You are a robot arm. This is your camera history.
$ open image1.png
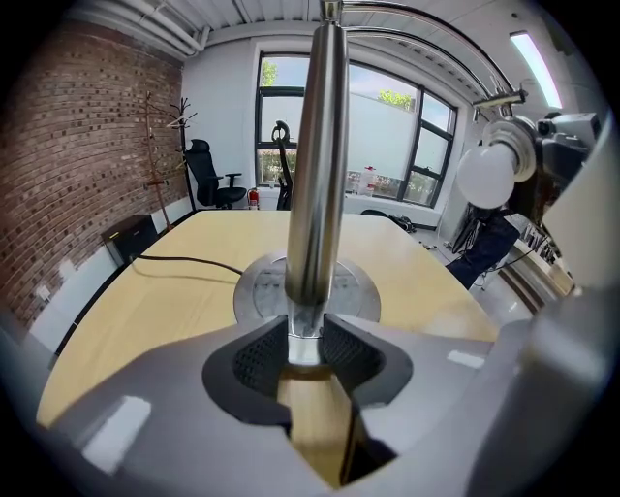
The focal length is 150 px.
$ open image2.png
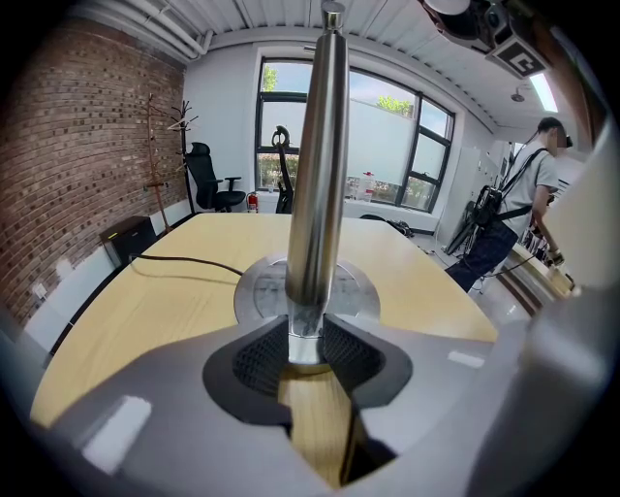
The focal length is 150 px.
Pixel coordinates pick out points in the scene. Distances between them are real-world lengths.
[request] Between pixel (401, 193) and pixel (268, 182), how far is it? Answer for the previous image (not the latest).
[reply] 2.49 m
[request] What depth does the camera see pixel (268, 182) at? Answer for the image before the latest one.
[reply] 2.38 m
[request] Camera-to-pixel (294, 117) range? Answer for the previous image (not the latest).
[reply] 1.81 m
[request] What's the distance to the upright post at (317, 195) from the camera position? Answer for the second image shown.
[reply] 0.09 m
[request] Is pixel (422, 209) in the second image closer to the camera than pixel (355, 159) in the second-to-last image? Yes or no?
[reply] no
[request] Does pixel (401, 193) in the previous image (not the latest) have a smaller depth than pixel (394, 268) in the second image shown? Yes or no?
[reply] no
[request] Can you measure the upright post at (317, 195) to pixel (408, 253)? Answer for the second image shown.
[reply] 0.31 m
